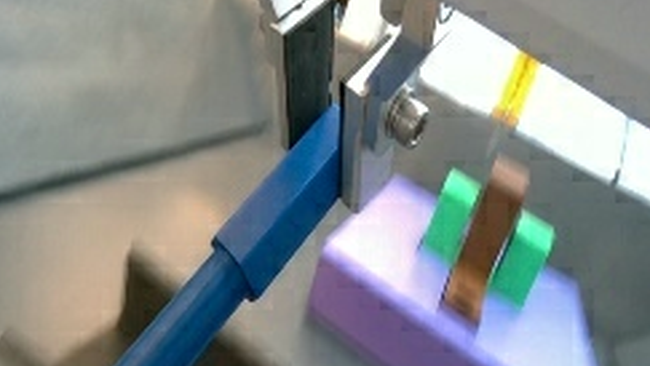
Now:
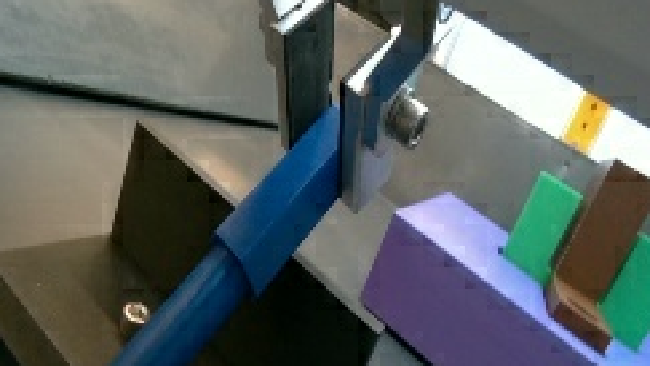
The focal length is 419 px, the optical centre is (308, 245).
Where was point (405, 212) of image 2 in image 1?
[333, 238]
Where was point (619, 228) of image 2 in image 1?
[498, 222]
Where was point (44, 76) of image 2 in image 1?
[51, 174]
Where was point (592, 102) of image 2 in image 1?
[520, 68]
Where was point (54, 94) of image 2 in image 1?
[60, 184]
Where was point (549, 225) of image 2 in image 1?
[453, 219]
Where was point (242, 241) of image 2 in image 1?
moved
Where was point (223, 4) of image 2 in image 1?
[186, 38]
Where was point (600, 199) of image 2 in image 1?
[483, 201]
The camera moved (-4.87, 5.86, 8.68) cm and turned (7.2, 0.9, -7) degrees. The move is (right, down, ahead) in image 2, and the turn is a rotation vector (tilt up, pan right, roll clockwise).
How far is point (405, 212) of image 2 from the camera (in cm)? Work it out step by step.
Same point in image 1: (333, 238)
Lens distortion: small, but non-square pixels can throw off triangulation
Depth ≈ 26.8 cm
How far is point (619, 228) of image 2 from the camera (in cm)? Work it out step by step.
Same point in image 1: (498, 222)
Lens distortion: small
Without the rotation = (498, 222) rotated by (-7.2, -0.9, 7) degrees = (489, 297)
Shift in x = 489 − 619 = -130 px
Pixels from centre = 489 − 308 = 181 px
Depth = (focal length × move right − pixels from centre × move ahead) / shift = (419 × (-4.87) − 181 × 8.68) / (-130) = (-2040.53 − 1571.08) / (-130) = -3611.61 / (-130) = 27.8 cm
